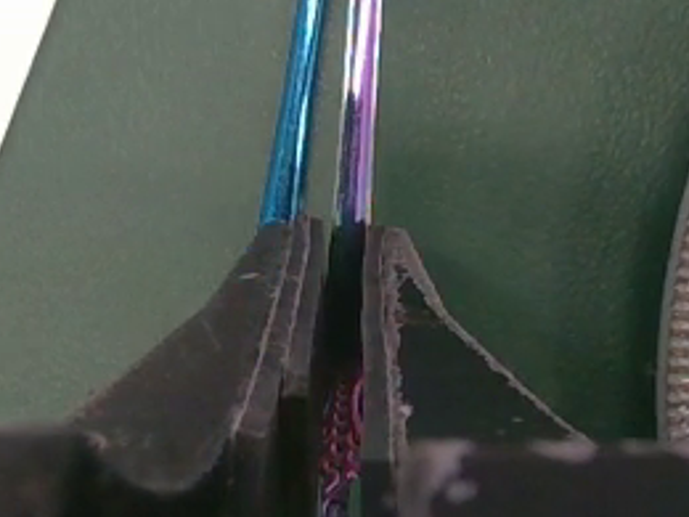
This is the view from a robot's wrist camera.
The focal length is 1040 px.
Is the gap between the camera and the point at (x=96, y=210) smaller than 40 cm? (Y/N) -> Y.
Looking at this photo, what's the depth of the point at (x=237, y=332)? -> 10.1 cm.
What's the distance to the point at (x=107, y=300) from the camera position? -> 19.1 cm.
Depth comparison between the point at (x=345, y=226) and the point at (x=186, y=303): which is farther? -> The point at (x=186, y=303).
